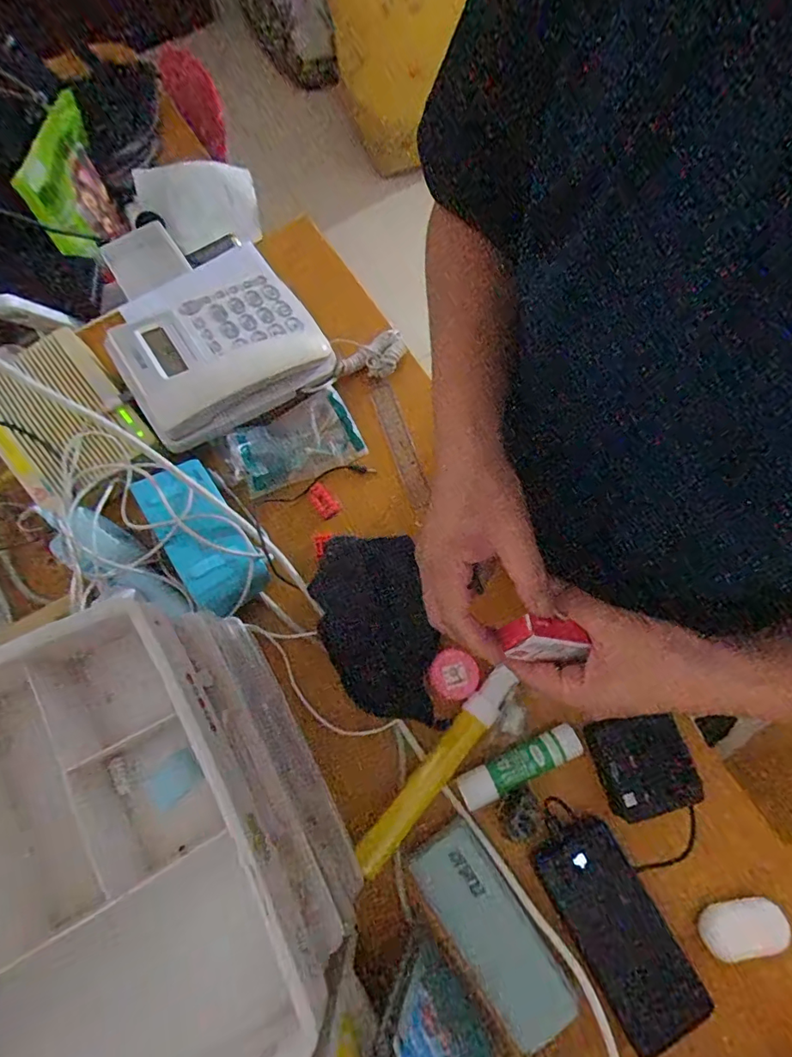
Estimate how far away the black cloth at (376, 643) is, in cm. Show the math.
Edges: (351, 535), (403, 719)
Physical span across the view ≈ 17.6 cm
Span in pixels = √((403 − 351)² + (719 − 535)²) = 191 px
Focal length ≈ 500 px
Distance from the camera = focal length × physical span ÷ span in pixels = 500 × 17.6 ÷ 191 = 46.1 cm
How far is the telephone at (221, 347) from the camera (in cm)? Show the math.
Edges: (130, 391), (302, 302)
Physical span across the view ≈ 20.5 cm
Span in pixels = √((302 − 130)² + (391 − 302)²) = 194 px
Distance from the camera = focal length × physical span ÷ span in pixels = 500 × 20.5 ÷ 194 = 52.8 cm
